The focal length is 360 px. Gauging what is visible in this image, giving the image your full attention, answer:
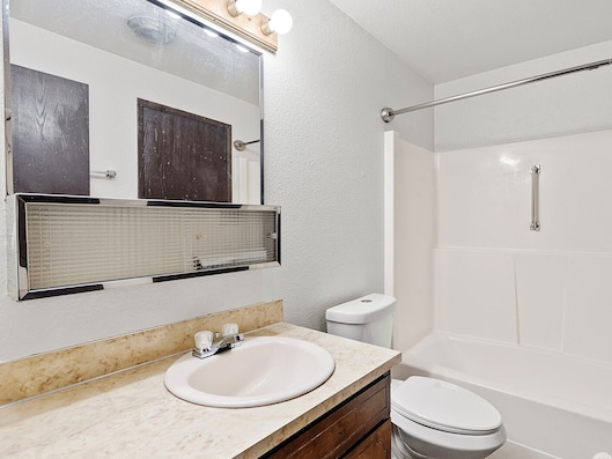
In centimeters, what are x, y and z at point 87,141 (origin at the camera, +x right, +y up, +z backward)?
(-55, 22, -94)

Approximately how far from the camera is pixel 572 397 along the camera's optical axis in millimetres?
2024

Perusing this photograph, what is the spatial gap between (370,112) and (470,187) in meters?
1.11

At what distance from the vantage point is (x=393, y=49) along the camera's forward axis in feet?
7.34

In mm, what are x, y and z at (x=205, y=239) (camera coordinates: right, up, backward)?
(-332, -35, -1211)

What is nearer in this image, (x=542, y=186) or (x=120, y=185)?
(x=120, y=185)

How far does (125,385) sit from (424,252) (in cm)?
215

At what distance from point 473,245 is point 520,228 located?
0.34 metres

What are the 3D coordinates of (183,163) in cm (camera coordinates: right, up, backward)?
(-38, 21, -115)

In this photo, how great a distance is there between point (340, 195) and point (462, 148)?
58.5 inches

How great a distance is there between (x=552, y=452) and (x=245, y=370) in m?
1.59

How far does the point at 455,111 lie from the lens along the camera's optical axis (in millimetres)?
2763

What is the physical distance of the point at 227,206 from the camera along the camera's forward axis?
4.06 feet

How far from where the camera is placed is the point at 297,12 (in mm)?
1579

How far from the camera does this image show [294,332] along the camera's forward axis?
4.34 feet

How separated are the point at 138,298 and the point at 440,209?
2.34 meters

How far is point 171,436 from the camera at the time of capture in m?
0.69

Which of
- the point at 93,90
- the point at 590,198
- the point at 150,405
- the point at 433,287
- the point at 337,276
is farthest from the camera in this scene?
the point at 433,287

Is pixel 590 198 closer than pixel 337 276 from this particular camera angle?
No

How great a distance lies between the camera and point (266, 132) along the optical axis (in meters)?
1.41

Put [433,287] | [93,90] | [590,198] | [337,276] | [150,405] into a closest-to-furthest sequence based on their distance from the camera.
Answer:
[150,405]
[93,90]
[337,276]
[590,198]
[433,287]

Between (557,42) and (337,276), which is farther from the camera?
(557,42)

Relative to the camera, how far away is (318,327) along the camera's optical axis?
163cm
